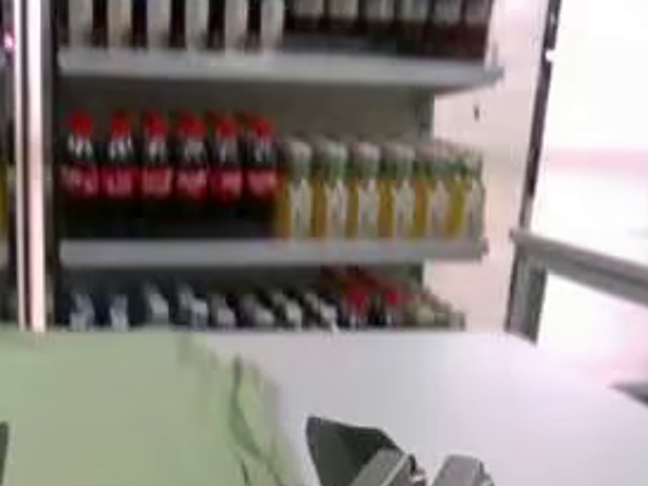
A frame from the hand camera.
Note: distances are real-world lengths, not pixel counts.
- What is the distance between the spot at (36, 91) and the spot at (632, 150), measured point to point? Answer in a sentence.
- Between the spot at (36, 91) and the spot at (632, 150), the distance is 6 ft.
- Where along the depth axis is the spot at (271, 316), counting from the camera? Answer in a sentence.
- Measured from the camera, the spot at (271, 316) is 5 ft away.
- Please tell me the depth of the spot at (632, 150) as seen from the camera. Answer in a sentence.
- Along the camera's viewing axis, the spot at (632, 150) is 8 ft out.
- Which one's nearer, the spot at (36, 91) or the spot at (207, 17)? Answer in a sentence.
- Looking at the spot at (36, 91) and the spot at (207, 17), what sits nearer the lens is the spot at (36, 91).
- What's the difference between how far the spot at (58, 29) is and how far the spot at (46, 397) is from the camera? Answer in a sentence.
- The additional distance from the camera to the spot at (58, 29), beyond the spot at (46, 397), is 3 ft.
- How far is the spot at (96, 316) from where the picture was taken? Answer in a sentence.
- The z-distance from the camera to the spot at (96, 316) is 5 ft.
